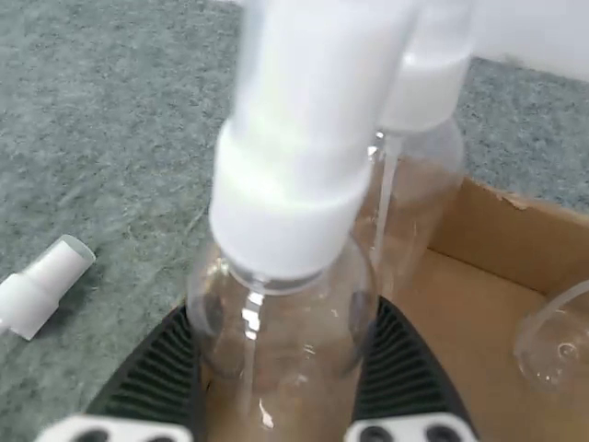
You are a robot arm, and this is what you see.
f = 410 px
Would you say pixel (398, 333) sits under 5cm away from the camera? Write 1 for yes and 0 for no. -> 0
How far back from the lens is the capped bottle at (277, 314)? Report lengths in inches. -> Depth: 3.6in.
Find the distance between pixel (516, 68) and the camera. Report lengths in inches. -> Around 10.9in.
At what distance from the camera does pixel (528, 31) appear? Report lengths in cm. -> It's 25.8cm away.
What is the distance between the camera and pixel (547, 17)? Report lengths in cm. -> It's about 24.7cm away.
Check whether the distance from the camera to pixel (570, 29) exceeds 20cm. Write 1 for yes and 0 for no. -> 1
